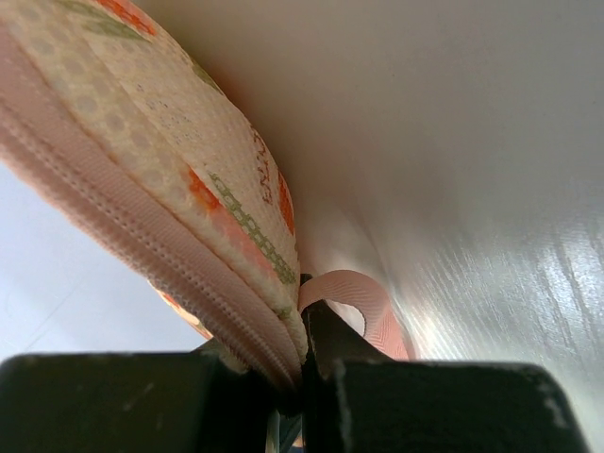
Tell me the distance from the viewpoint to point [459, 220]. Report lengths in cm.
Approximately 9cm
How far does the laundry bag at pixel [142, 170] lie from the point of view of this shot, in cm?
Approximately 6cm
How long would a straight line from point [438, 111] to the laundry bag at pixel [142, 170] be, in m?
Approximately 0.05m
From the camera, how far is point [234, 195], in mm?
Approximately 76mm
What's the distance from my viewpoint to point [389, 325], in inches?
Approximately 6in
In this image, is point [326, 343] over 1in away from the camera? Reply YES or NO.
YES
